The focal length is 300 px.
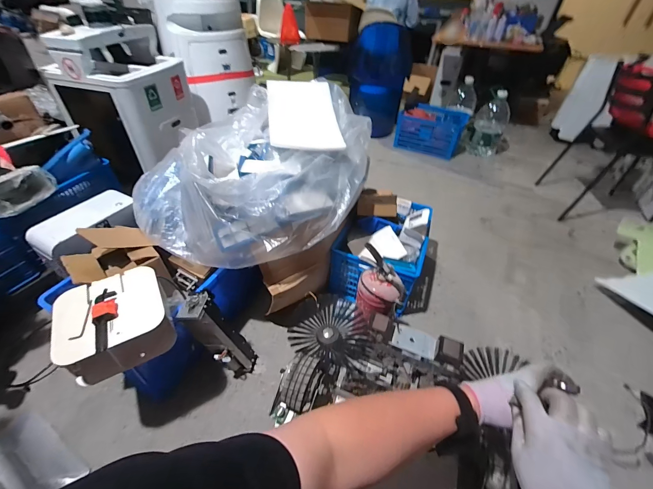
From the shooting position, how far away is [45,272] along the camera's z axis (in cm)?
117.2

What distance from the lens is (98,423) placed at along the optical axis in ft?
3.073

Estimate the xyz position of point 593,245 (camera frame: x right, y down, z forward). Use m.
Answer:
(1.407, 0.006, 1.615)

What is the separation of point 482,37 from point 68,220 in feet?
9.001

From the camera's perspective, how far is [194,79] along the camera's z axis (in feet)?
5.550

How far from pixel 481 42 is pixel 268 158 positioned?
6.894 ft

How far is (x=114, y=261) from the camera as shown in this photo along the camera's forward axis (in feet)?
3.286

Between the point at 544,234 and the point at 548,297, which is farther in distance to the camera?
the point at 544,234

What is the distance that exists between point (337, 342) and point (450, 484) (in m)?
0.372

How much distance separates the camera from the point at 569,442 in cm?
34.5

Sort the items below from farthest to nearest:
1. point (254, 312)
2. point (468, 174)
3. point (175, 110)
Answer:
point (468, 174) → point (175, 110) → point (254, 312)

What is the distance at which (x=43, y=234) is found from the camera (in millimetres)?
1056

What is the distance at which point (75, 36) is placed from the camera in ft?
4.154

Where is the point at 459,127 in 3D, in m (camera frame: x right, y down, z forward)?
(0.997, -0.881, 2.248)

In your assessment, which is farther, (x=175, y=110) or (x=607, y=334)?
(x=175, y=110)

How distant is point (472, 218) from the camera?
1.812 metres

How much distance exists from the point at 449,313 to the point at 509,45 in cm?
209.2

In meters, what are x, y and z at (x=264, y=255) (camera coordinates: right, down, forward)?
(-0.203, 0.034, 0.972)

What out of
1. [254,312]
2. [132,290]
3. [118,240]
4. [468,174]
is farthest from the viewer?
[468,174]

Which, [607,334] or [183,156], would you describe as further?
[607,334]

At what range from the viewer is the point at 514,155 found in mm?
2282

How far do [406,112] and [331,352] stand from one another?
6.942 feet

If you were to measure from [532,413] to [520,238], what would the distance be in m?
1.468
